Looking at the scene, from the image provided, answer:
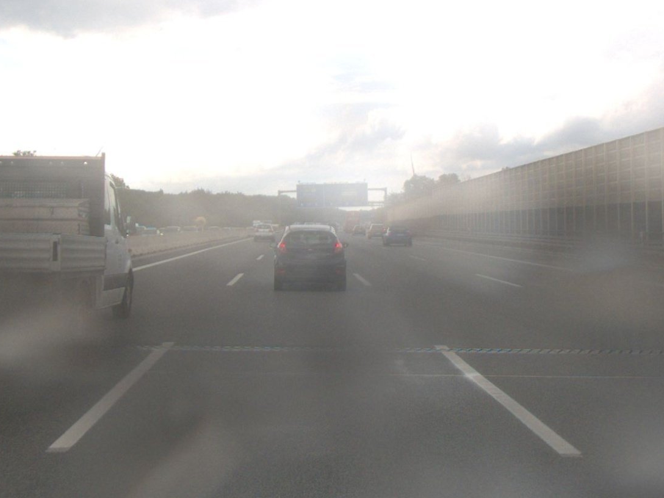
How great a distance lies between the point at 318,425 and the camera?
746cm

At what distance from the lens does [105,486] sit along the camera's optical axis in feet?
20.0

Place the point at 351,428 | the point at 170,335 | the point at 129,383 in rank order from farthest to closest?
1. the point at 170,335
2. the point at 129,383
3. the point at 351,428

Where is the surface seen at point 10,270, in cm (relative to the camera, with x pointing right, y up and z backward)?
(-297, -19, -906)

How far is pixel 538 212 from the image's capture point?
66.1 metres

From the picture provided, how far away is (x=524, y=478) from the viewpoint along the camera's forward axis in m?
6.13

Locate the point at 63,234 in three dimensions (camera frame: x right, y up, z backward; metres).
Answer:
(-3.22, 0.16, -11.72)

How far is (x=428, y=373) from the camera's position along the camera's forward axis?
33.8ft

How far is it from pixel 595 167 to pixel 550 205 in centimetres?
1012

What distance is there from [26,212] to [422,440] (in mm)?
5944

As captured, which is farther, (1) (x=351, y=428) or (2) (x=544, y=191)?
(2) (x=544, y=191)

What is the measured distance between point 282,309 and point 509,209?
59.7 meters

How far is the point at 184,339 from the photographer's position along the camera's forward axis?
1314cm

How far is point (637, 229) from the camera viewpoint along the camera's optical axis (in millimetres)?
46666

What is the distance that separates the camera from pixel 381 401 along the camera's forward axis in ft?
28.0

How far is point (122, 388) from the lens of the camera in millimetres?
9077

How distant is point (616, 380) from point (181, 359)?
4.64 meters

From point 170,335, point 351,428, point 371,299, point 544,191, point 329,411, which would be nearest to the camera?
point 351,428

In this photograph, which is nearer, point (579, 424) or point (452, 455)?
point (452, 455)

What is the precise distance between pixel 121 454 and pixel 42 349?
3938mm

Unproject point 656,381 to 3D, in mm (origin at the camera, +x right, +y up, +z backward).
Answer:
(3204, -1239, -9848)

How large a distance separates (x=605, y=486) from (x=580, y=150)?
5213cm

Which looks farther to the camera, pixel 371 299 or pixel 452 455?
pixel 371 299
